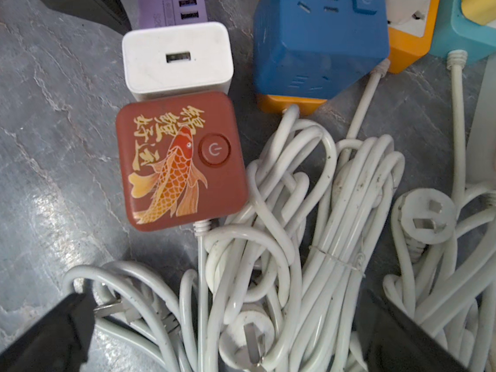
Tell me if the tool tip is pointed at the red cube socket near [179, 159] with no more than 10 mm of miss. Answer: no
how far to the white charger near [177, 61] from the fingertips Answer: roughly 10.4 cm
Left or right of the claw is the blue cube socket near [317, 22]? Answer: right
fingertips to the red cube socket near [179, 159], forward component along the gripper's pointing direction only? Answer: roughly 5.4 cm
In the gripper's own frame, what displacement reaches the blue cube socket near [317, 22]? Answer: 4.7 cm right / 7.4 cm up / 9.5 cm forward
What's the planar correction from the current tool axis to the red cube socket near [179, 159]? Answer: 1.9 cm left / 2.4 cm up
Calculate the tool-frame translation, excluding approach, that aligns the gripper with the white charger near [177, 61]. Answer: 2.2 cm left / 5.9 cm up
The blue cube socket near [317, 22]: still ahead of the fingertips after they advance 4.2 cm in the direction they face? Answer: yes
